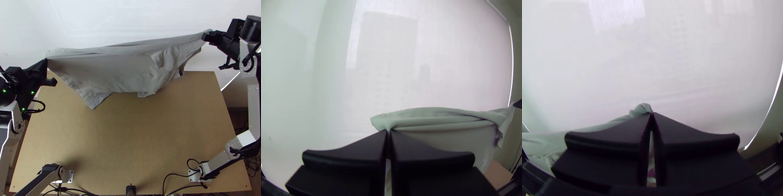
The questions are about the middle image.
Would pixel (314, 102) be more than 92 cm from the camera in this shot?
No.
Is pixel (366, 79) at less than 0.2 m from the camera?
No.
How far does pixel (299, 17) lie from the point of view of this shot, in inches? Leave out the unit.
13.0
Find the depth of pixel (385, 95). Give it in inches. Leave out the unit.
18.8
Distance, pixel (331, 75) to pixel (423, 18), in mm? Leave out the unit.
434
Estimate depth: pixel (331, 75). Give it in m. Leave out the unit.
0.418
